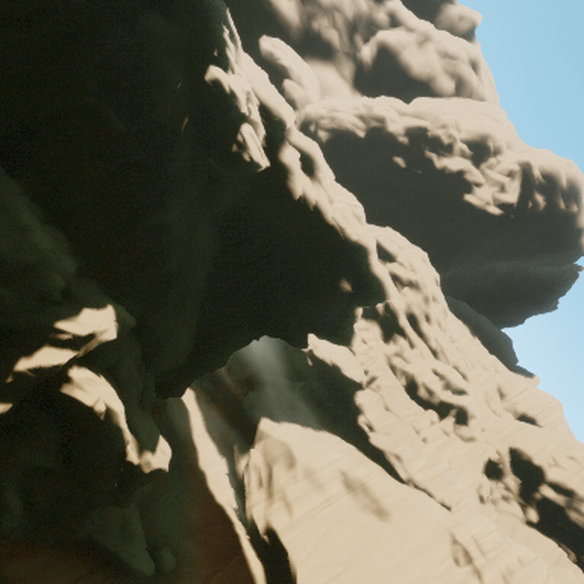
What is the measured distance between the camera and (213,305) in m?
25.2

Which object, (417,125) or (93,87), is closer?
(93,87)

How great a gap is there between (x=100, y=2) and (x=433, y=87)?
77351 millimetres

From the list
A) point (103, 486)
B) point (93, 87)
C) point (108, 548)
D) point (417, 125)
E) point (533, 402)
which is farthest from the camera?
point (417, 125)

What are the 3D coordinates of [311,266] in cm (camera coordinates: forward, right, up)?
(2661, 93, 117)

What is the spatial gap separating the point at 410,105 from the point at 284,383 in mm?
50845

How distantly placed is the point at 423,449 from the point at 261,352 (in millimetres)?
16713

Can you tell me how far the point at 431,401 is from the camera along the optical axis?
47.2m

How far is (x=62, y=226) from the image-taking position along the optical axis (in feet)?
55.6

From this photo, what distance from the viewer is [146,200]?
59.8 feet

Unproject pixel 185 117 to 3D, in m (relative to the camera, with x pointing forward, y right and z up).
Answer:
(18.53, -3.96, 6.18)

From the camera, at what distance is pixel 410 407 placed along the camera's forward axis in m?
44.4

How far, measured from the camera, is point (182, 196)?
19.6 meters

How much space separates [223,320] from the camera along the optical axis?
85.2ft

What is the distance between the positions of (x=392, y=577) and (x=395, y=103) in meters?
64.8

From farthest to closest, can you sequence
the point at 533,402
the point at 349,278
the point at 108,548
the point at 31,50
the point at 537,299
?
the point at 537,299 > the point at 533,402 > the point at 349,278 > the point at 108,548 > the point at 31,50

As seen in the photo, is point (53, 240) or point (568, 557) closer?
point (53, 240)

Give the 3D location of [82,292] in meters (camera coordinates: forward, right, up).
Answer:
(15.67, -7.00, -0.03)

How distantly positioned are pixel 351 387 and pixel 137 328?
28358 mm

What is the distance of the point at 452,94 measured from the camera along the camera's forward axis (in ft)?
283

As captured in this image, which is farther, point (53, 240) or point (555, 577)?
point (555, 577)

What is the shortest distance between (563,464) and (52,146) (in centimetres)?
4779

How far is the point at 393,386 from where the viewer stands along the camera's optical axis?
45.7 m
